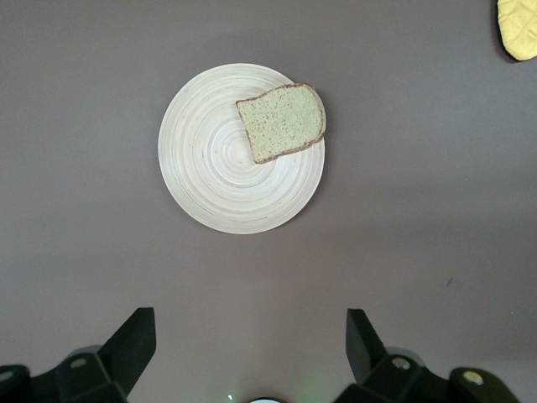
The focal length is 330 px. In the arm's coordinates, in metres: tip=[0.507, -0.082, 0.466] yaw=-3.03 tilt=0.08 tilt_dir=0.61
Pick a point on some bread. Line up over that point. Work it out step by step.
Bread: at (284, 119)
Where the gripper would land: (282, 208)
Error right in the image ~ 0.005 m
Error up in the image ~ 0.156 m
Image right, in the arm's axes = (cos(yaw), sin(yaw)) = (cos(-3.03), sin(-3.03)) = (-0.994, -0.111)
Image up, in the arm's axes = (-sin(yaw), cos(yaw)) = (0.111, -0.994)
Move = error right * image right + error up * image up = 0.005 * (-0.994, -0.111) + 0.156 * (0.111, -0.994) = (0.012, -0.156) m
Goal = tip + move = (0.507, -0.082) + (0.012, -0.156) = (0.519, -0.238) m
Distance to move = sqrt(0.012**2 + (-0.156)**2) = 0.156 m
Lined up to begin with (within 0.02 m)? 0.156 >= 0.02, so no
